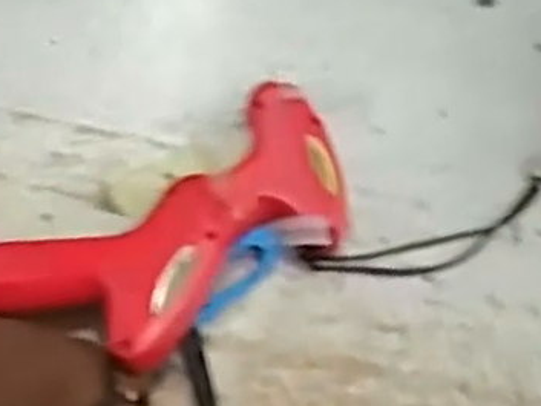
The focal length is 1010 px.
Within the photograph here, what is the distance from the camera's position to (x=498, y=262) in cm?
54.4

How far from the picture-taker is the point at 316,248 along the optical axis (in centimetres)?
52.3

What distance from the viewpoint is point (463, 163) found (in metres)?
0.581

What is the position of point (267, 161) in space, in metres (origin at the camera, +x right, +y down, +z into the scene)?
(-0.002, -0.022, 0.535)

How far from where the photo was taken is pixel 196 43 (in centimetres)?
59.1

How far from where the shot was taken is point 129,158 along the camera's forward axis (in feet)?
1.783

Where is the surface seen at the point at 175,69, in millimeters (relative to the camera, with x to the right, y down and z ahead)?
(-55, -76, 578)

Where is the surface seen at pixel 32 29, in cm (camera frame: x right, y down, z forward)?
(-13.8, -10.0, 57.8)

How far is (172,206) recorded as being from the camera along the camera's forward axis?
478mm

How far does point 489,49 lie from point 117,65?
22.5cm

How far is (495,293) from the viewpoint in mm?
535

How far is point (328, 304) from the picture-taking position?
519 mm

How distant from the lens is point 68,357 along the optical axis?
0.434 m

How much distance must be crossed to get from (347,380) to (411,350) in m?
0.039
